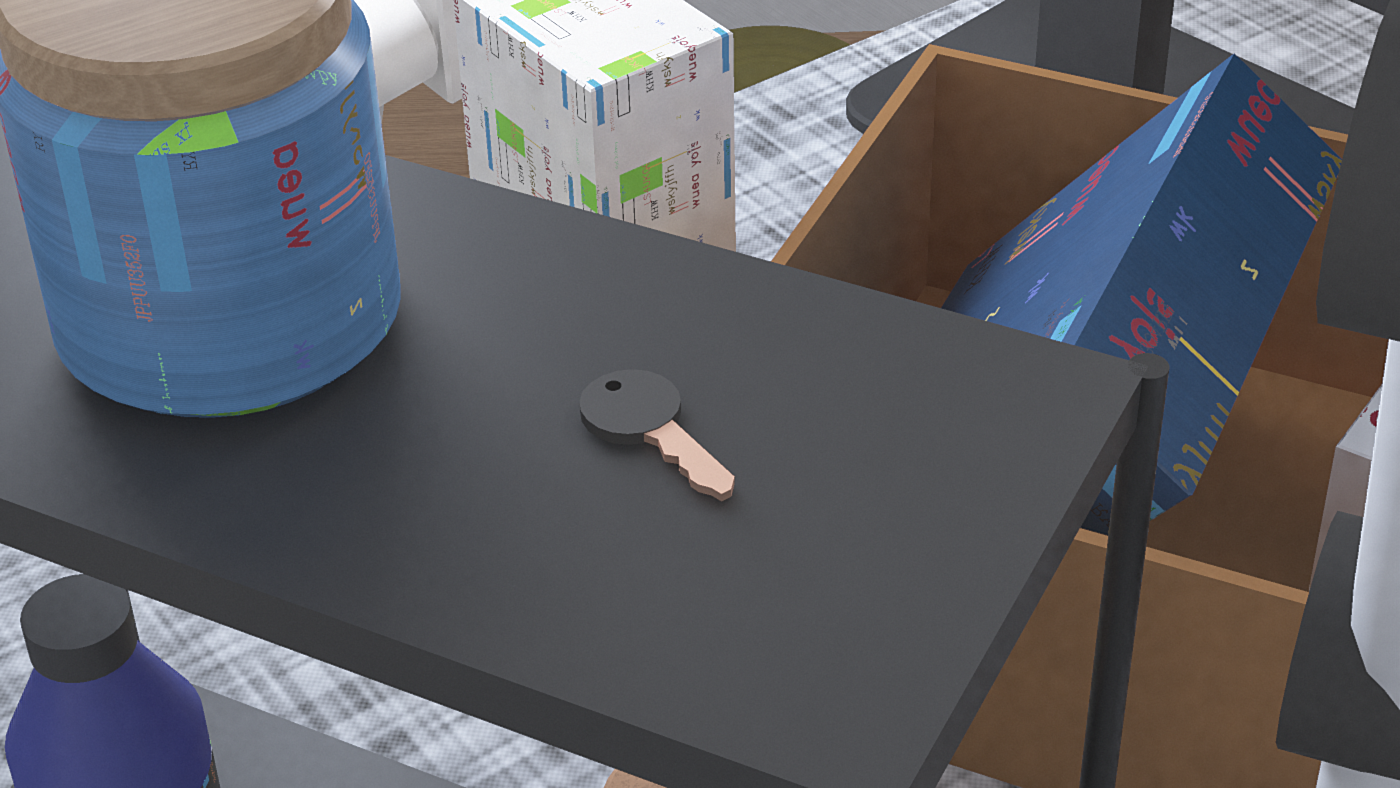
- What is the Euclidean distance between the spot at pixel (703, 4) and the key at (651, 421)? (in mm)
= 2478
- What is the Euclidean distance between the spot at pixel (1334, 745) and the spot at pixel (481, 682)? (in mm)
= 241
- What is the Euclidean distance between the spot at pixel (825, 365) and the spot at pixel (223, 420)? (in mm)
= 145
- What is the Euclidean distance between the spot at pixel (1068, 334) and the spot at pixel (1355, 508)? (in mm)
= 148
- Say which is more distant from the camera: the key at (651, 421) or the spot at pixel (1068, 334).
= spot at pixel (1068, 334)
